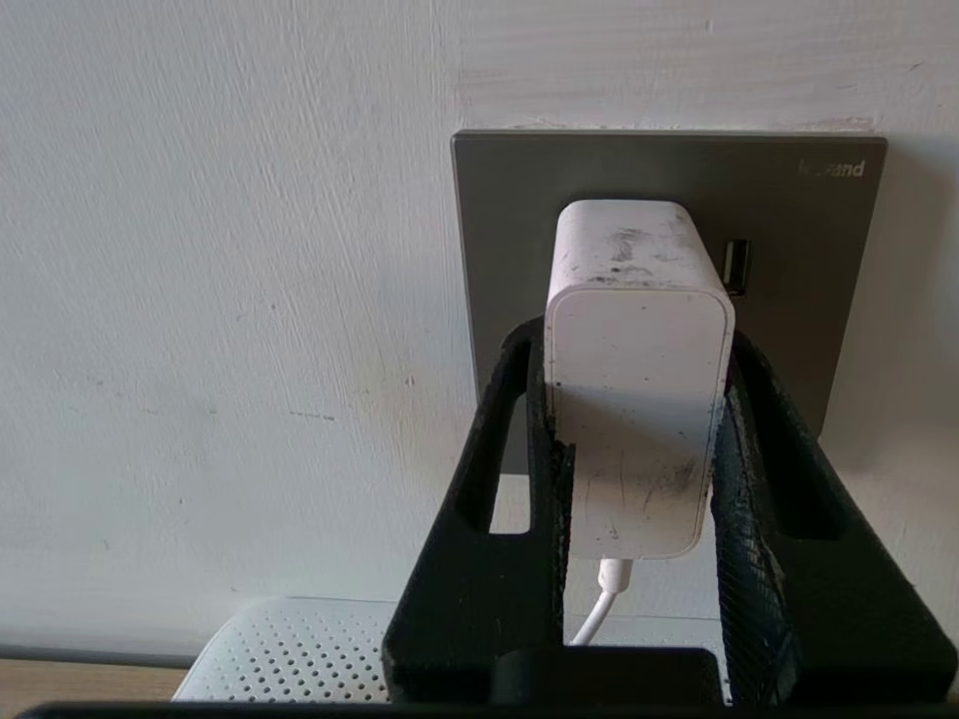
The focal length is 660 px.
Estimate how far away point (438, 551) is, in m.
0.077
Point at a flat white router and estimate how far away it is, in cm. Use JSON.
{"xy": [281, 649], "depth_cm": 20.2}
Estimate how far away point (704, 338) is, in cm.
10.1
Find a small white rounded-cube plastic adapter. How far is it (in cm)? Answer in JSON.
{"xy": [636, 369], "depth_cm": 10.4}
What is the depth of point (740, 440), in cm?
9.4
